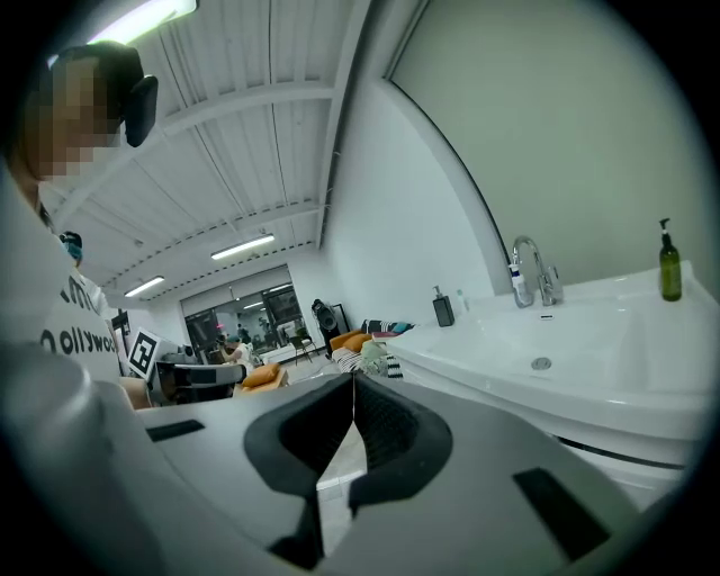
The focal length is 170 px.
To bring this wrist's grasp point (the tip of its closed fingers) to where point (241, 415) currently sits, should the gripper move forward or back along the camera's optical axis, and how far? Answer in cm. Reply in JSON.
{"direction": "back", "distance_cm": 5.6}

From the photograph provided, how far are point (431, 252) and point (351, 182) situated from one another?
131.8 centimetres

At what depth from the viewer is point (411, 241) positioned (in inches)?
45.23

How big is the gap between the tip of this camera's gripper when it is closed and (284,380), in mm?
2018

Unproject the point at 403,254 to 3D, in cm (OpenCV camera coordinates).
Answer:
(35.2, -25.7, 128.5)

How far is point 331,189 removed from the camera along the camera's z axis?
2.387 m

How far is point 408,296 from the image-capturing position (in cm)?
137.3

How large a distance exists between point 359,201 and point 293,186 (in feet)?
4.233

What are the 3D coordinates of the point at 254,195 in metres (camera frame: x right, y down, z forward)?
(-1.508, -1.353, 2.076)

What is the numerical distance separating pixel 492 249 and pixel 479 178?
0.396m

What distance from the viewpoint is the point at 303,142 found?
1590mm

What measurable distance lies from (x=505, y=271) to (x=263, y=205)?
120.92 inches

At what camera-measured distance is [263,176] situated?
6.039 ft

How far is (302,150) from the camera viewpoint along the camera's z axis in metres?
1.695

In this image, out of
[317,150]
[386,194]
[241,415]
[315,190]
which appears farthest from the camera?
[315,190]

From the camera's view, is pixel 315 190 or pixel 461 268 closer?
pixel 461 268

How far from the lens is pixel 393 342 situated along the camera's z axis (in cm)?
71.7

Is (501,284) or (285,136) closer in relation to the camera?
(501,284)

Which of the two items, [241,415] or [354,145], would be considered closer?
[241,415]

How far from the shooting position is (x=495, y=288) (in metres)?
0.682

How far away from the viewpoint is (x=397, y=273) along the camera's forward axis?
144.5cm

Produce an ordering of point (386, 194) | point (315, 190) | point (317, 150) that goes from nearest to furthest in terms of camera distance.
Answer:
point (386, 194), point (317, 150), point (315, 190)

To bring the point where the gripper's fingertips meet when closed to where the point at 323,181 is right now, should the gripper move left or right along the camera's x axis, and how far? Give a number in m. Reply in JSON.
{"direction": "left", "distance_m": 0.484}

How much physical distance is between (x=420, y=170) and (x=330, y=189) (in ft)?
6.364

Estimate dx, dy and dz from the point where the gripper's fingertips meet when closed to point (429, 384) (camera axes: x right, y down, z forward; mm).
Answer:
(274, 310, 455)

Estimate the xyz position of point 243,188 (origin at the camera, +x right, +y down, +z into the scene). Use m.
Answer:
(-1.559, -1.353, 1.858)

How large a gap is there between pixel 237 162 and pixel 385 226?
1.873 meters
